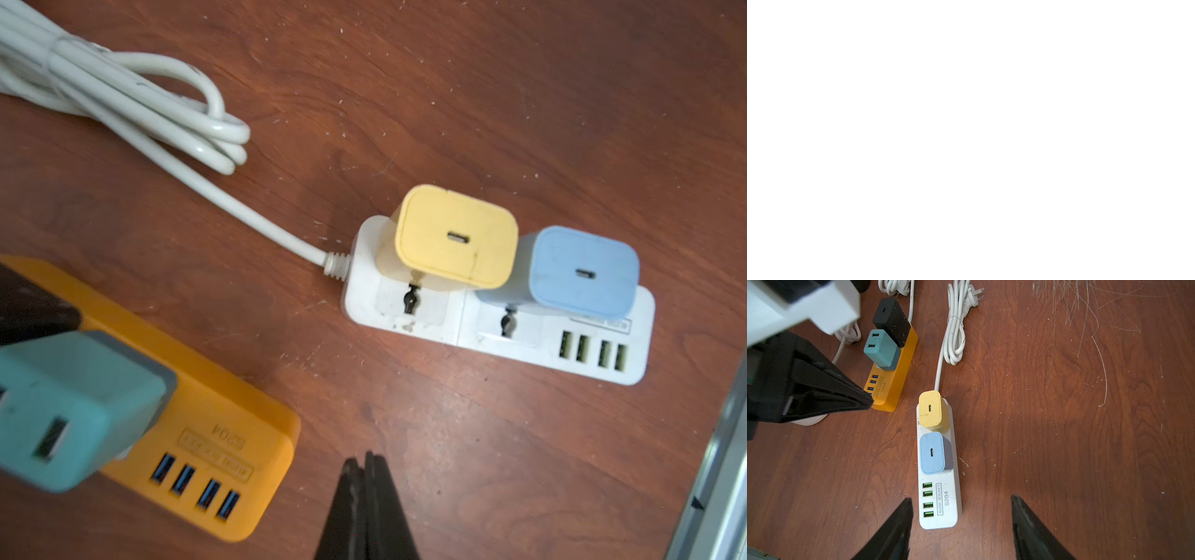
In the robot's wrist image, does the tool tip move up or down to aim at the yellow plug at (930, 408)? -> up
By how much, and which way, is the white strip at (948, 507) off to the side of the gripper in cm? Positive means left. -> 2.2
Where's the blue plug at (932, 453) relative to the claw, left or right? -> left
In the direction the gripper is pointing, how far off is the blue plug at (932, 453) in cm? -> 7.6
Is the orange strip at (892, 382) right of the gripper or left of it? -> left
